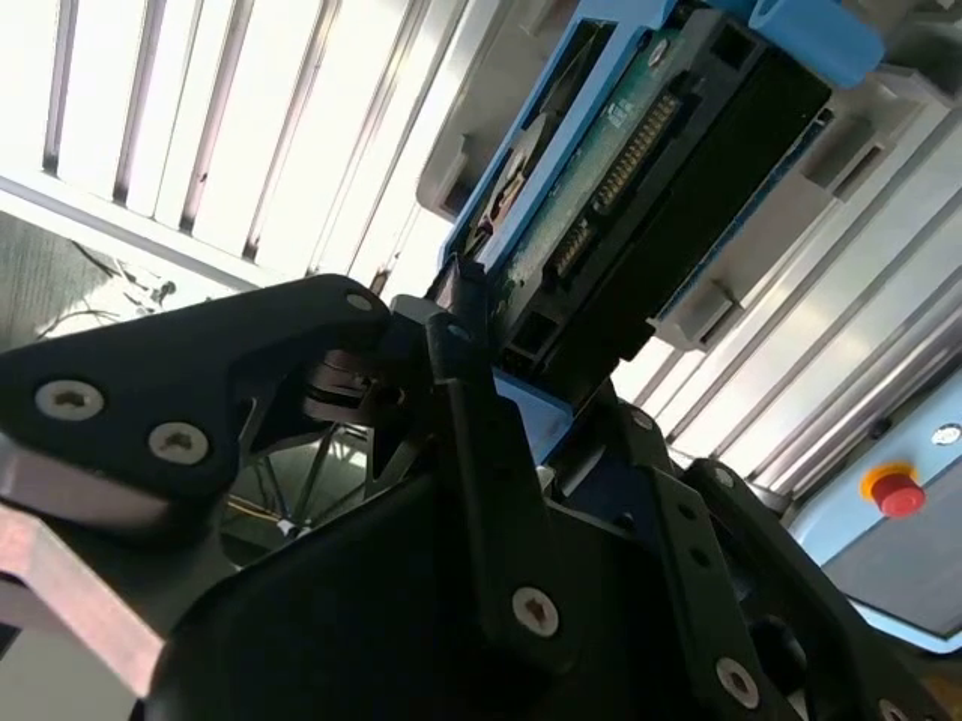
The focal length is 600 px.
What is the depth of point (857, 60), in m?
0.095
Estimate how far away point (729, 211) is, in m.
0.110
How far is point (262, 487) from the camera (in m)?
1.523
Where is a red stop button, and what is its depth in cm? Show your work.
Pixel: (898, 487)
Edge pixels: (881, 464), (902, 517)
Apparent size = √((902 - 881)² + (517 - 464)²) = 57 px
Real size ≈ 3.7 cm
Depth = focal length × real size / apparent size = 600 × 3.7 / 57 = 38.9 cm
